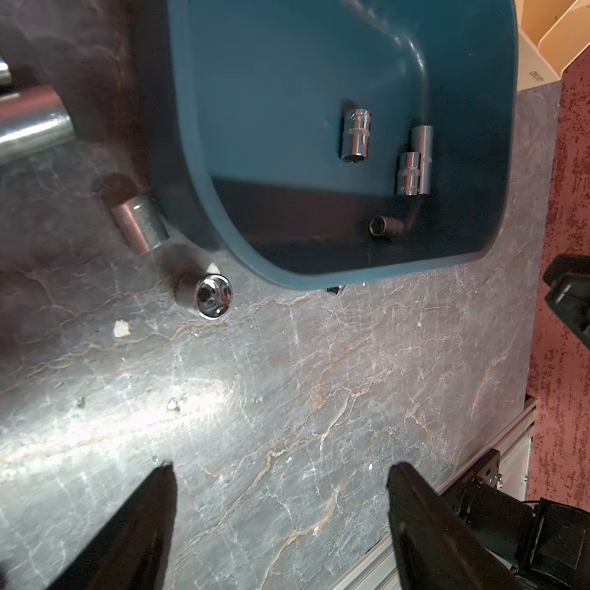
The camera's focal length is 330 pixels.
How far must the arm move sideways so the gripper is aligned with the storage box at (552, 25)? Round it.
right by 24 centimetres
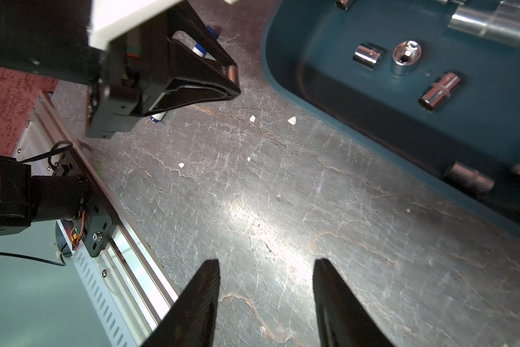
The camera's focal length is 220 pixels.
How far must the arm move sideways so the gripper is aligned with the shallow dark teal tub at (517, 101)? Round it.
right by 19 centimetres
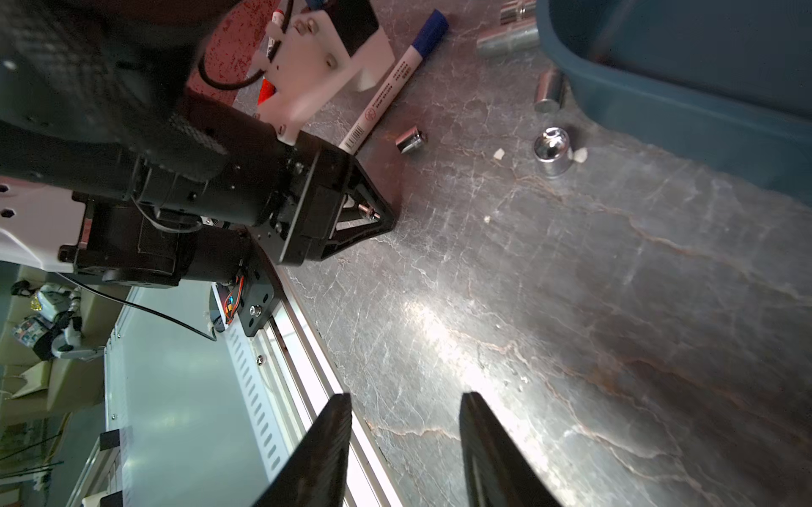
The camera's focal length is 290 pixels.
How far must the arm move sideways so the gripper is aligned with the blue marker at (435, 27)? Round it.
right by 3 centimetres
